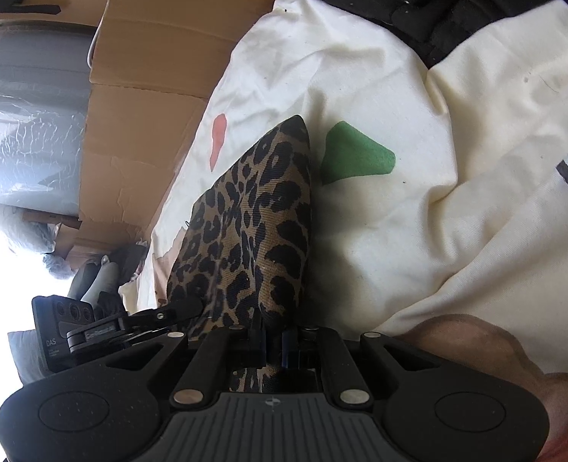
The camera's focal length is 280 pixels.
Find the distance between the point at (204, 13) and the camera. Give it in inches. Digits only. 11
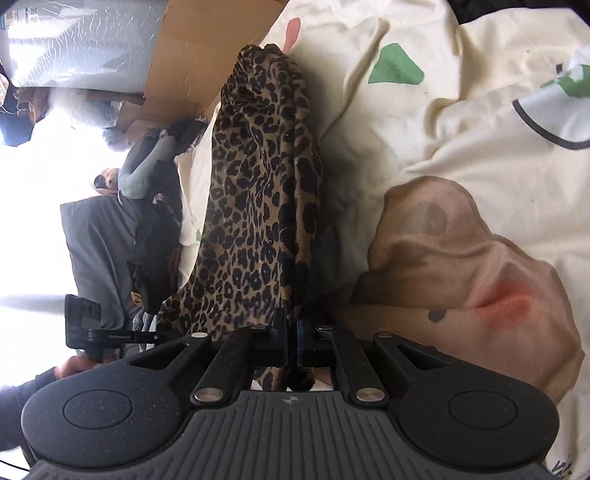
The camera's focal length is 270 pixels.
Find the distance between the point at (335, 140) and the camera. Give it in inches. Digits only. 9
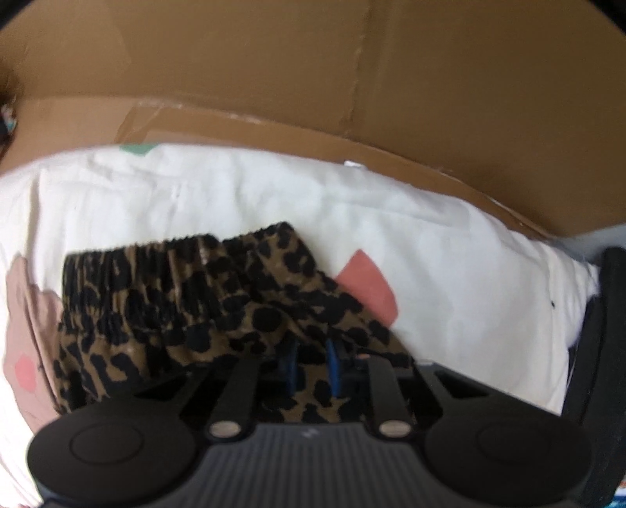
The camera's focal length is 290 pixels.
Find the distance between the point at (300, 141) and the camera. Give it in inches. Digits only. 8
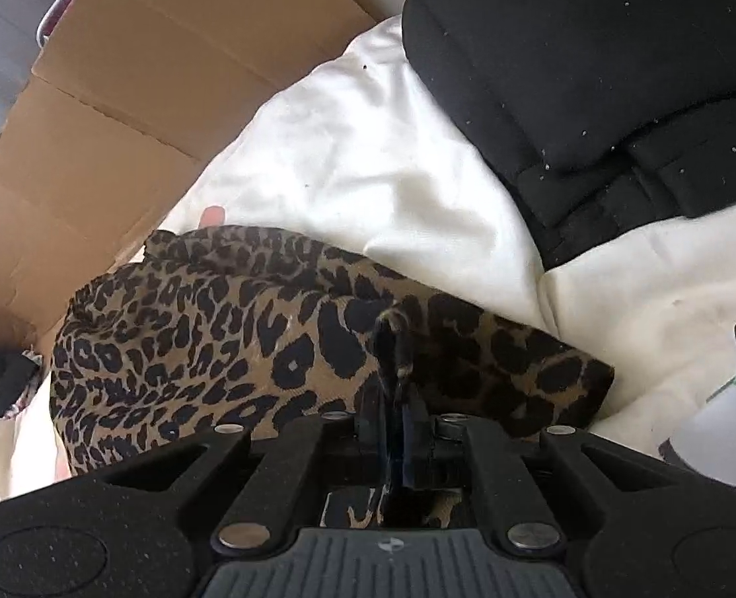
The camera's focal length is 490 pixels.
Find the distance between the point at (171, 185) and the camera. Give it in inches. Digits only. 19
